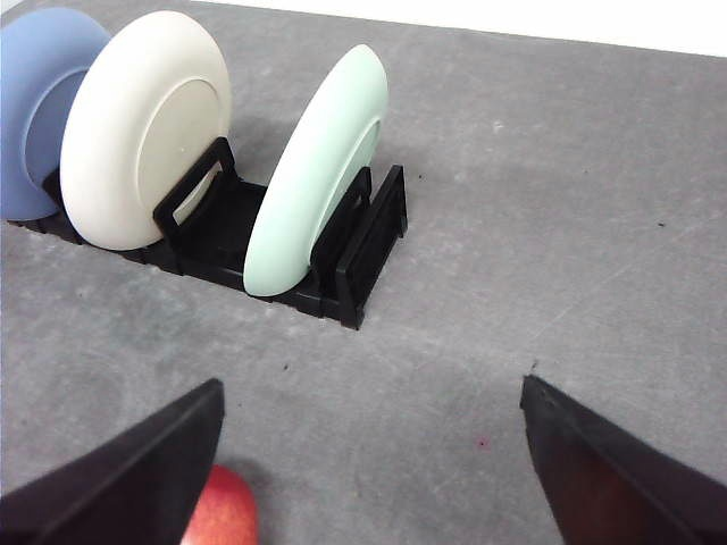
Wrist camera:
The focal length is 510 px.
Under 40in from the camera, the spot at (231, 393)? Yes
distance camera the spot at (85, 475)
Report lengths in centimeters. 8.0cm
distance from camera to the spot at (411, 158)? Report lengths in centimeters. 54.5cm
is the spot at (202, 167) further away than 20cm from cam Yes
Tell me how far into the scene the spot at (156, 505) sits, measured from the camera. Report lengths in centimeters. 9.1cm
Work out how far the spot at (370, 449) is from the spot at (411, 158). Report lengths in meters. 0.308m
